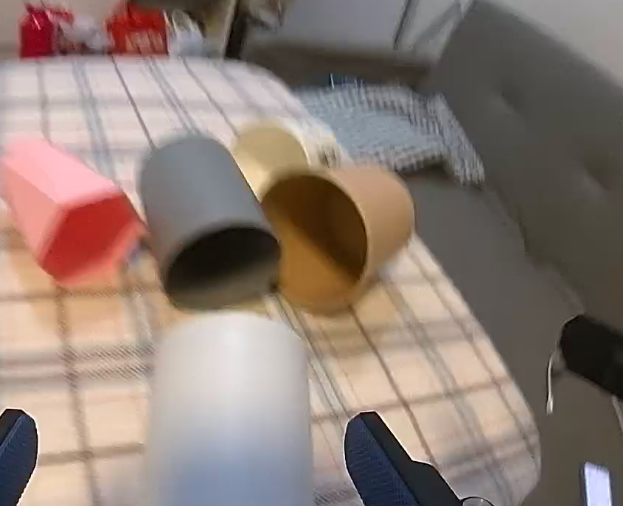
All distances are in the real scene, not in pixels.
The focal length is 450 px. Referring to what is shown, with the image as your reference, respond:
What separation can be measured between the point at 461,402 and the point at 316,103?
33.55 inches

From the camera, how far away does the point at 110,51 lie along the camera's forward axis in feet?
4.965

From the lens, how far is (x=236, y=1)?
196.1cm

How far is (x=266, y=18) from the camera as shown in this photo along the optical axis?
2.060 metres

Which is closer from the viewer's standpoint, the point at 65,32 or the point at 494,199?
the point at 494,199

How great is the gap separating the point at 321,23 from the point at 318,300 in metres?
1.865

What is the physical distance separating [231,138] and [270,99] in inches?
5.15

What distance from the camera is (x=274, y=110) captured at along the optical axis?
51.1cm

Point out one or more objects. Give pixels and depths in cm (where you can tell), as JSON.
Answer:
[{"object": "plaid-covered table", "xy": [74, 350], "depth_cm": 21.0}, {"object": "brown paper cup", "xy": [332, 232], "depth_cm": 35.6}, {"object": "grey cup", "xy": [206, 226], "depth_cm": 22.1}, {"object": "pink hexagonal cup", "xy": [66, 211], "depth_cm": 20.3}, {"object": "white cup", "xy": [228, 454]}]

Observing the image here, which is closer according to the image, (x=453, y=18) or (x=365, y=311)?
(x=365, y=311)

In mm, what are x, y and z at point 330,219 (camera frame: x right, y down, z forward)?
(15, -26, 355)

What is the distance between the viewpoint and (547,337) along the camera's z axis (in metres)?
0.750

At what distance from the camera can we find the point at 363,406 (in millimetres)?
256

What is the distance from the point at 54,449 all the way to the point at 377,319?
22.3 centimetres

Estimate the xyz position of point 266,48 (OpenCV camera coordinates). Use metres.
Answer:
(-0.083, -0.488, 1.008)

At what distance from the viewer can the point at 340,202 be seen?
1.148 feet

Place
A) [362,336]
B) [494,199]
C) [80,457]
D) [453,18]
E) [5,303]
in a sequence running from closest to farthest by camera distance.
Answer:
[80,457]
[5,303]
[362,336]
[494,199]
[453,18]

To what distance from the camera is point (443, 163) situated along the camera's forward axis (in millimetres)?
1040
